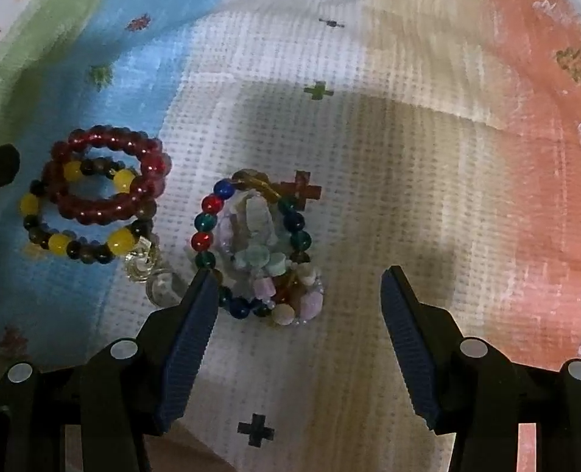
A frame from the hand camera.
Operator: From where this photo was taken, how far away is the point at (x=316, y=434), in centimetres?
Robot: ~14.4 centimetres
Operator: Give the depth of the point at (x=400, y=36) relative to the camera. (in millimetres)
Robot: ~199 millimetres
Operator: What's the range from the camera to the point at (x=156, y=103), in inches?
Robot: ~7.7 inches
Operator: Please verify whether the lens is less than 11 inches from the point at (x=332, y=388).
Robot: Yes
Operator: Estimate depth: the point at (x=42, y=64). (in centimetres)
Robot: ~21.3 centimetres
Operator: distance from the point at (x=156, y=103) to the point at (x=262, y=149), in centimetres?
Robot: ~7.1 centimetres
